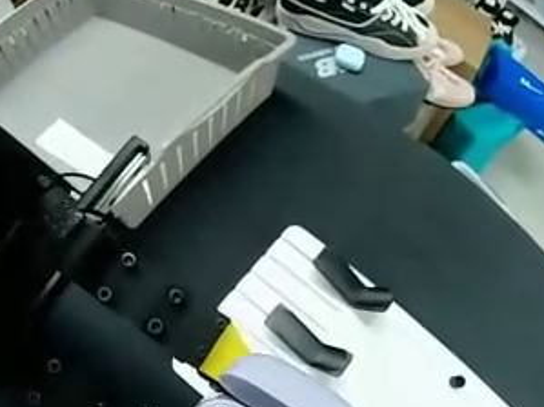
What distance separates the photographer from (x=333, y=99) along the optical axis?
426mm

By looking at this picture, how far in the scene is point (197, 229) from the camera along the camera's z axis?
33.3cm

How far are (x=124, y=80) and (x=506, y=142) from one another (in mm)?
1262

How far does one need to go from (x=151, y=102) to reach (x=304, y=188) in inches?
7.60

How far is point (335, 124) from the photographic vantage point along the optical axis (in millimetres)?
407

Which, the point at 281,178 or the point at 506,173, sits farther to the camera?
the point at 506,173

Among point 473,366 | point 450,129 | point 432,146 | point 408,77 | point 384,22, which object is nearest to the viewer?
point 473,366

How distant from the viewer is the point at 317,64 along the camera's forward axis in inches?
24.86

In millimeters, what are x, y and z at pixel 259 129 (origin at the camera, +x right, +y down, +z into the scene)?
(-12, -77, 393)

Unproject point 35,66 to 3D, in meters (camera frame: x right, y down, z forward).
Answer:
(-0.310, -0.209, 0.434)

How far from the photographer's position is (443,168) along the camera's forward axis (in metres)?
0.397

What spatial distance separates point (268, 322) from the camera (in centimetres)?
27.0

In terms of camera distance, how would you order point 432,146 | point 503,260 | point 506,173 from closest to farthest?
point 503,260, point 432,146, point 506,173

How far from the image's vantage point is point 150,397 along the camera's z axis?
260 mm

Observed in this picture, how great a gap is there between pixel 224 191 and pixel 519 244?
1.059 ft

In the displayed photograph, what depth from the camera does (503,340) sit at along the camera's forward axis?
0.310 metres

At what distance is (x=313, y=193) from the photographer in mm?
361

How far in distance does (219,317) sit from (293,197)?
245 mm

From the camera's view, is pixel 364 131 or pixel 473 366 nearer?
pixel 473 366

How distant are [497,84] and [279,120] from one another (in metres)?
1.035

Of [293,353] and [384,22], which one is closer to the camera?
[293,353]

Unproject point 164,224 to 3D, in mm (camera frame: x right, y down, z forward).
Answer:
(-95, 17, 333)

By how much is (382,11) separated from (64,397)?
69.5 cm
